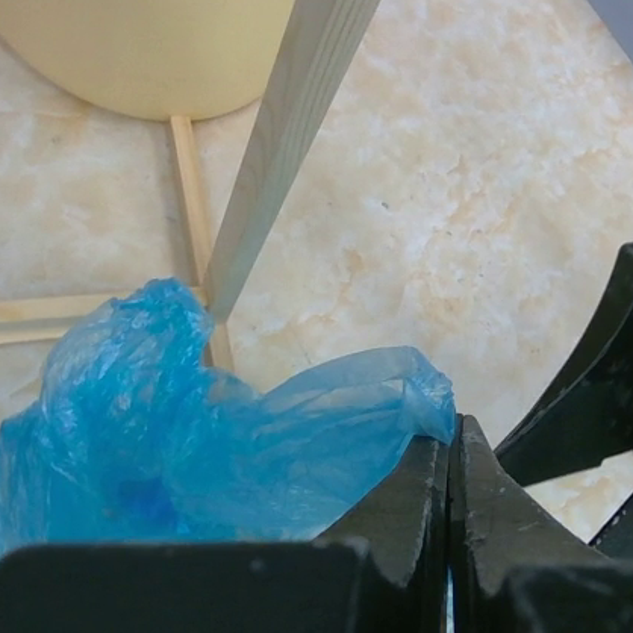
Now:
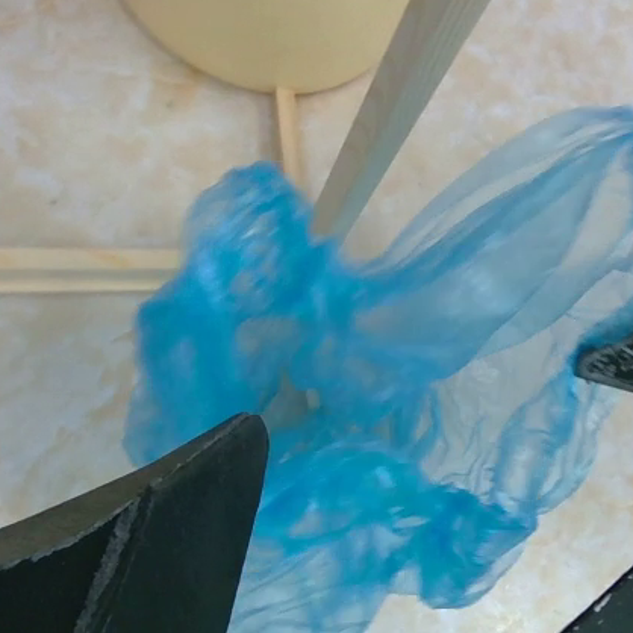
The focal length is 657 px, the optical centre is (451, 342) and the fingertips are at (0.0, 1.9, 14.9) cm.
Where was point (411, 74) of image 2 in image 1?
[288, 122]
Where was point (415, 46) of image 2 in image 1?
[290, 92]
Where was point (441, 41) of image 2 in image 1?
[313, 89]
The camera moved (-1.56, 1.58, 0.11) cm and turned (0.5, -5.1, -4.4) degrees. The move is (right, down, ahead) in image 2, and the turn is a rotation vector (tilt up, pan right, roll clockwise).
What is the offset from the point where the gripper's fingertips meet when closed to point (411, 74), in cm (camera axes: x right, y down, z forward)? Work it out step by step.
Match in image 1: (288, 122)
Lens distortion: small
With the camera's turn undone = (288, 122) rotated by (-0.5, 5.1, 4.4) degrees = (366, 123)
Disparity in y = 123 − 74 = 49 px
Pixels from centre = 123 − 342 = -219 px
Depth = (focal length × move down − pixels from centre × move ahead) / disparity = (657 × 1.58 − (-219) × 0.11) / 49 = (1038.06 − (-24.09)) / 49 = 1062.15 / 49 = 21.7 cm
Right of the camera = (x − centre x) × depth / focal length = (411 − 451) × 21.7 / 657 = -1.3 cm
Down from the camera = (y − centre y) × depth / focal length = (74 − 342) × 21.7 / 657 = -8.9 cm
Offset = (right, down, depth) − fingertips = (-1.3, -8.9, 21.7) − (0.0, 1.9, 14.9) = (-1.3, -10.8, 6.8) cm
Between the fingers? no
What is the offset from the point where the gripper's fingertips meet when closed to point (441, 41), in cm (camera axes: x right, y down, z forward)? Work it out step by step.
Match in image 1: (313, 89)
Lens distortion: small
With the camera's turn undone = (313, 89) rotated by (-0.5, 5.1, 4.4) degrees = (393, 91)
Disparity in y = 91 − 41 = 50 px
Pixels from centre = 91 − 342 = -251 px
Depth = (focal length × move down − pixels from centre × move ahead) / disparity = (657 × 1.58 − (-251) × 0.11) / 50 = (1038.06 − (-27.61)) / 50 = 1065.67 / 50 = 21.3 cm
Right of the camera = (x − centre x) × depth / focal length = (441 − 451) × 21.3 / 657 = -0.3 cm
Down from the camera = (y − centre y) × depth / focal length = (41 − 342) × 21.3 / 657 = -9.8 cm
Offset = (right, down, depth) − fingertips = (-0.3, -9.8, 21.3) − (0.0, 1.9, 14.9) = (-0.3, -11.7, 6.4) cm
Between the fingers? no
